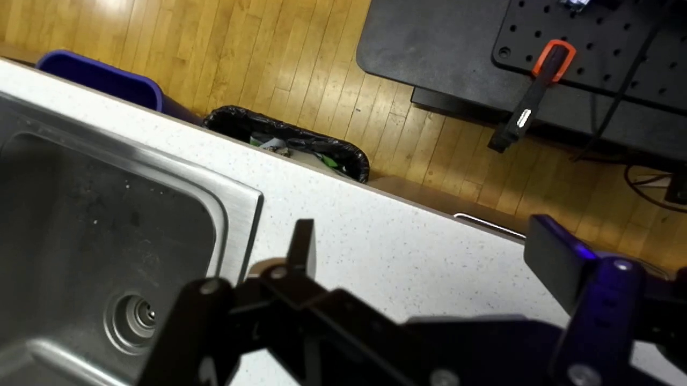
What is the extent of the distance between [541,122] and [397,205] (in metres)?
0.180

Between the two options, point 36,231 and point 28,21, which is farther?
point 28,21

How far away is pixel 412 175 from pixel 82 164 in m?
0.818

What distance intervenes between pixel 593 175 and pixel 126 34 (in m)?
1.526

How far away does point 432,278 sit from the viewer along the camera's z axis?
1.319 feet

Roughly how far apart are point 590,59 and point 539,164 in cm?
74.3

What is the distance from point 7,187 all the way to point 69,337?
10.48 inches

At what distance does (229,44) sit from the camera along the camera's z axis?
1269 millimetres

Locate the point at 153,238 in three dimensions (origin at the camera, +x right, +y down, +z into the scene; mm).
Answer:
(-295, 68, 602)

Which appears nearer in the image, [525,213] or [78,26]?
[525,213]

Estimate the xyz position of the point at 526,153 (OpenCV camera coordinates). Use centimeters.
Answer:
(49.4, -11.3, 108.3)

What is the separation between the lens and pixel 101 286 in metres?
0.630

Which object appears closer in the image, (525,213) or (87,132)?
(87,132)

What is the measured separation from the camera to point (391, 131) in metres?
1.164

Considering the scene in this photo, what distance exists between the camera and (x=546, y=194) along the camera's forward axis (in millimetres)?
1078

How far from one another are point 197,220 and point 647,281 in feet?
1.748

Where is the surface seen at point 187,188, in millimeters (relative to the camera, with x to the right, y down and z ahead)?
(-189, -6, 465)

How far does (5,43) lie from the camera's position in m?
1.475

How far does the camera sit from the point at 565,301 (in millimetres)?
133

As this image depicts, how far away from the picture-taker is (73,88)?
1.647 ft

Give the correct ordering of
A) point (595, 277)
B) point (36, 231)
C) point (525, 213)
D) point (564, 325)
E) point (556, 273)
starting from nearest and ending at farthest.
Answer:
point (595, 277)
point (556, 273)
point (564, 325)
point (36, 231)
point (525, 213)

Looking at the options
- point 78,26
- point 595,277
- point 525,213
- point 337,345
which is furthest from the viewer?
point 78,26

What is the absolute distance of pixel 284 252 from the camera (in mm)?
436
